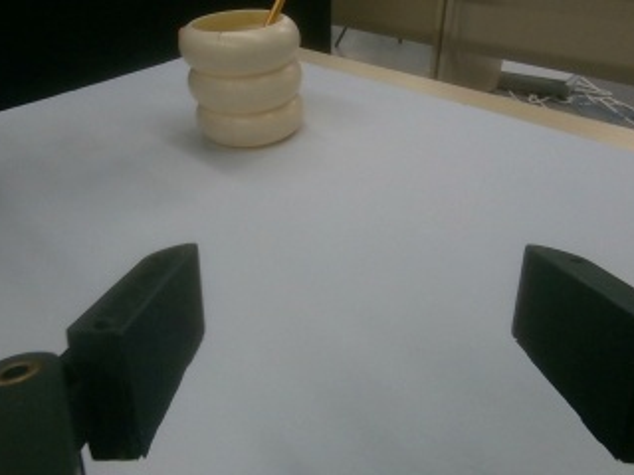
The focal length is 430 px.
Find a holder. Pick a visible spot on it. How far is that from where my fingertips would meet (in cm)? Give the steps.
Where the fingertips would meet: at (352, 270), depth ≈ 11.2 cm
Holder: at (242, 76), depth ≈ 34.5 cm
Forward = object depth - fingertip depth = 34.5 - 11.2 = 23.3 cm
Right of the fingertips ≈ -6.9 cm
Down from the fingertips ≈ -13.9 cm
Straight-line distance = sqrt(forward^2 + right^2 + down^2) = sqrt(23.3^2 + (-6.9)^2 + (-13.9)^2) = 28.0 cm
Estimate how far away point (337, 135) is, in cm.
40.4
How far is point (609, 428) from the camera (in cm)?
7.7
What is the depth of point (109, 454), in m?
0.068
